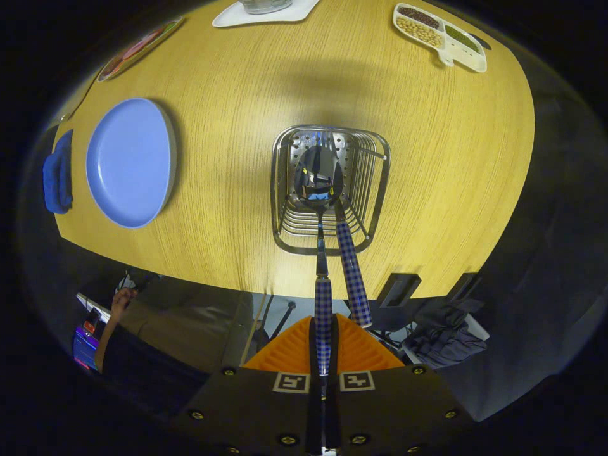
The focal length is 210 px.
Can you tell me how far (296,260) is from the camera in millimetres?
290

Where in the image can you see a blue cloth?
(57,174)

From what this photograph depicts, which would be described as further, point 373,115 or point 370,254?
point 370,254

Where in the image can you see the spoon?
(320,253)

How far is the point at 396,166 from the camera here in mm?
217

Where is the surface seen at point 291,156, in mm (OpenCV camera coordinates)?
(-15, -88, 210)

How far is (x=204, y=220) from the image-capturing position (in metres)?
0.257

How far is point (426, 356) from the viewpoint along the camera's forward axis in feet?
2.828

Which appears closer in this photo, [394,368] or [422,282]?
[394,368]

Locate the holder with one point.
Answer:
[365,221]

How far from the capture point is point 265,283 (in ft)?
1.031

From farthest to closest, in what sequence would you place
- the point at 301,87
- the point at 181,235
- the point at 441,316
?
1. the point at 441,316
2. the point at 181,235
3. the point at 301,87

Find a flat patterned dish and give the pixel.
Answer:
(137,47)

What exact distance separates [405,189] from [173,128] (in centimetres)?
30.5

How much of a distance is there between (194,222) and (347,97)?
0.848ft

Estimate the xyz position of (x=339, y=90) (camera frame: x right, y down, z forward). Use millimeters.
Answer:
(32, -170, 173)

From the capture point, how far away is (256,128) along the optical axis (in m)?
0.199

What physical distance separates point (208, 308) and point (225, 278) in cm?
21.2

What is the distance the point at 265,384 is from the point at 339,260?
245 mm

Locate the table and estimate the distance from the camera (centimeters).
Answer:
(434, 190), 23.0 centimeters

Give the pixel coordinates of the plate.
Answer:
[130,161]

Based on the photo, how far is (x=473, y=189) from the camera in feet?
0.733

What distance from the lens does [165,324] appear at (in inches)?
13.46
